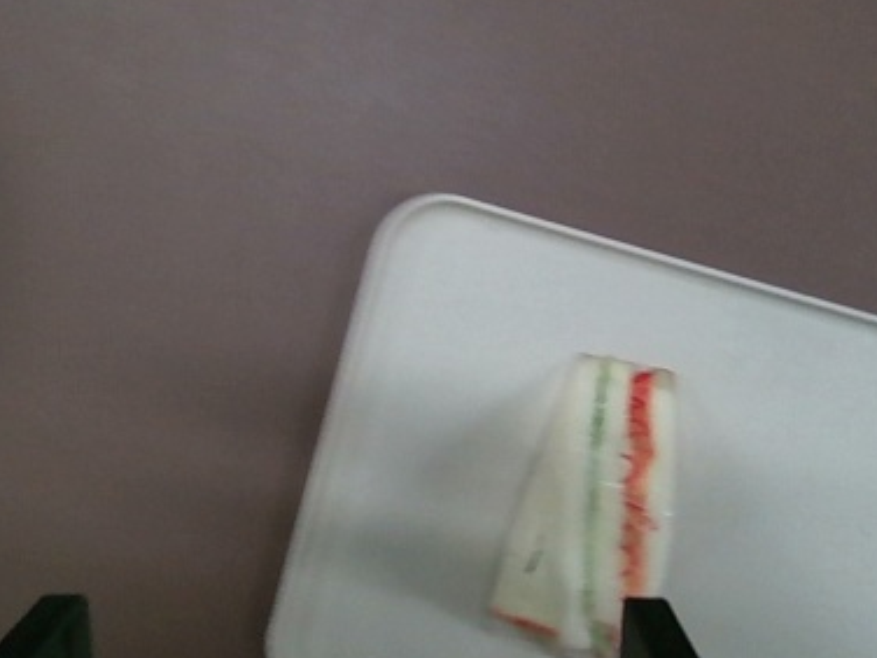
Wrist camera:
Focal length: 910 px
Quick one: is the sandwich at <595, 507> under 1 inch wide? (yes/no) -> no
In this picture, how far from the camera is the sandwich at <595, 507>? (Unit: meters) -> 0.428 meters
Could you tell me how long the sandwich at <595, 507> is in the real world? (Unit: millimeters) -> 149 millimeters
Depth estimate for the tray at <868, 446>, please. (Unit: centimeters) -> 45.1 centimeters
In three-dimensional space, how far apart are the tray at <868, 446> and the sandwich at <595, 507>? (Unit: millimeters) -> 145 millimeters
